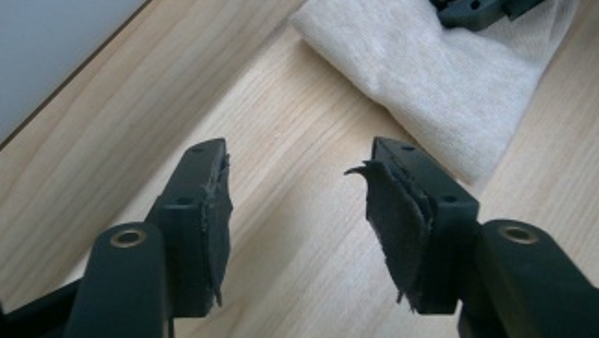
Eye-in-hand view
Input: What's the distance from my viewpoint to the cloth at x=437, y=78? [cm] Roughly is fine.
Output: 15 centimeters
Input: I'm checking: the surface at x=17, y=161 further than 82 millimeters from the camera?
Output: Yes
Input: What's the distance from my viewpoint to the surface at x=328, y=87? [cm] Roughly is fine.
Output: 16 centimeters
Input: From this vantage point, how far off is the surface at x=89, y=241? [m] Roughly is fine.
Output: 0.13 meters
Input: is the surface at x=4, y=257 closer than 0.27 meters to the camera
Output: Yes
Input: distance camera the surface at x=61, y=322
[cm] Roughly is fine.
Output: 7 centimeters
